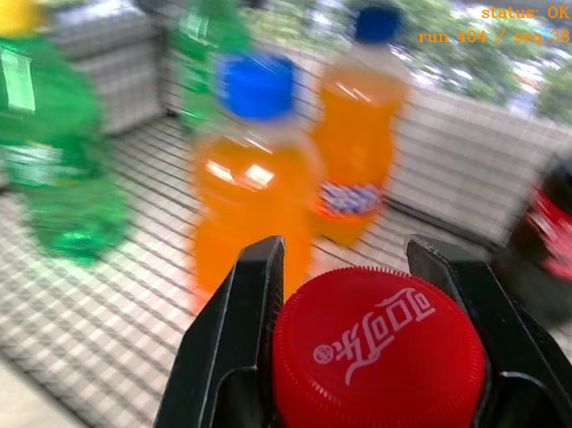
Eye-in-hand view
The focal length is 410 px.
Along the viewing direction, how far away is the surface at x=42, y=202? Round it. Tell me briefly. I'd say 0.28m.
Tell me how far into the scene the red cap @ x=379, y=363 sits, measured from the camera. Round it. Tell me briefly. About 0.06m from the camera.
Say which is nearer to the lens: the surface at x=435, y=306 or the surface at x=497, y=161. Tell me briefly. Should be the surface at x=435, y=306.
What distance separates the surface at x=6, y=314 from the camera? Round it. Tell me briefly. Looks like 0.26m.
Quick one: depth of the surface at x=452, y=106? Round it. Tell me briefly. I'd estimate 0.35m.
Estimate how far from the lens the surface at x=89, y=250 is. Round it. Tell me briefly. The depth is 0.31m.
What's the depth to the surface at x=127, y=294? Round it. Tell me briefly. The camera is 0.29m from the surface at x=127, y=294.
